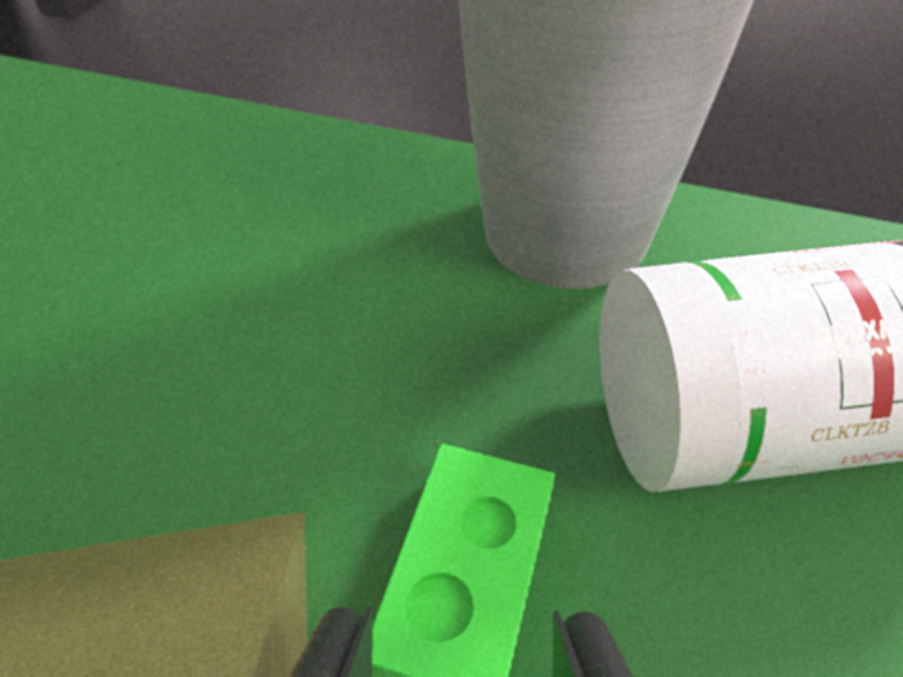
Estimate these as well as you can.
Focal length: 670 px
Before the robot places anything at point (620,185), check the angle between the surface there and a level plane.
84°
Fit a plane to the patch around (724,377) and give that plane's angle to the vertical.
51°
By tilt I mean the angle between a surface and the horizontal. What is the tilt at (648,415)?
90°
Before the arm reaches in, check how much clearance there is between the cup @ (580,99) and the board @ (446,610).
3.5 inches
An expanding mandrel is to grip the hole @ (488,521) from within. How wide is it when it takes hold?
0.6 inches
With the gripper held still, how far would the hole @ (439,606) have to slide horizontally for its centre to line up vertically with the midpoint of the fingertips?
0.8 inches
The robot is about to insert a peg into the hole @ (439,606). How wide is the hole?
0.7 inches
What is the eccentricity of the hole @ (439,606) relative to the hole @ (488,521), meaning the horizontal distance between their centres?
1.0 inches
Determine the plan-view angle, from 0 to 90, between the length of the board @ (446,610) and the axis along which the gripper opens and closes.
74°
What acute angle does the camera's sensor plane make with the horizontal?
41°
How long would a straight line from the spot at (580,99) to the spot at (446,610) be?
5.7 inches
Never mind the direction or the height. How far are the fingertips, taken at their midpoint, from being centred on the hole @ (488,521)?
1.7 inches
